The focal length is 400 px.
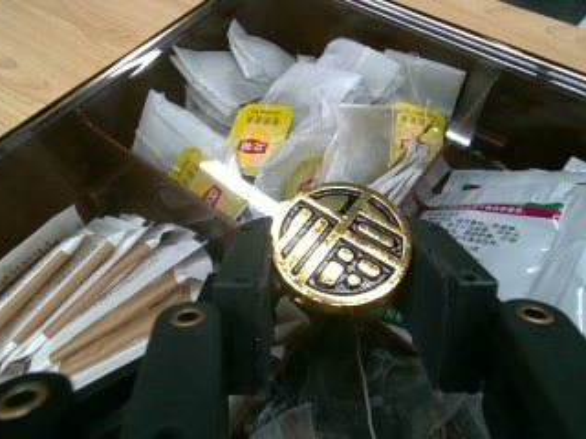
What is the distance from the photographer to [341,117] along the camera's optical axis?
0.498ft

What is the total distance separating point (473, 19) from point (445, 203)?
17.9 cm

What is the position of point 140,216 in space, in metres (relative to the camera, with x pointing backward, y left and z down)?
(-0.162, 0.062, -0.001)

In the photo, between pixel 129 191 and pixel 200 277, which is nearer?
pixel 200 277

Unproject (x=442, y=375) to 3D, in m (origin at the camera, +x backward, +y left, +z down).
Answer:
(-0.074, -0.028, 0.029)

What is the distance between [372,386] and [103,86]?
148 mm

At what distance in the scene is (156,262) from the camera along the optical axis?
0.141 m

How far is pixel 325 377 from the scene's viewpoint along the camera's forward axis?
10.5 centimetres

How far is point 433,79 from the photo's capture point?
17.7 cm

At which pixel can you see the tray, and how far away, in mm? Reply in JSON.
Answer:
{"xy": [24, 196], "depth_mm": 154}

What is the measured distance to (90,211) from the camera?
0.557 feet

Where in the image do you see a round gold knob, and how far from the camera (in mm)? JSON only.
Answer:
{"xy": [341, 240], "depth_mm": 89}

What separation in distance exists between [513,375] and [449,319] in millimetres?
14

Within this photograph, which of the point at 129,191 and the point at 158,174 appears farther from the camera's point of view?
the point at 129,191

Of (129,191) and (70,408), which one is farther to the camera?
(129,191)

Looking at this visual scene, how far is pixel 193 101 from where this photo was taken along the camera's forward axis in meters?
0.177

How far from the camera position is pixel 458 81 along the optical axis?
0.174m

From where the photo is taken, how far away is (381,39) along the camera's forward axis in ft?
0.619

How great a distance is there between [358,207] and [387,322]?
29 mm
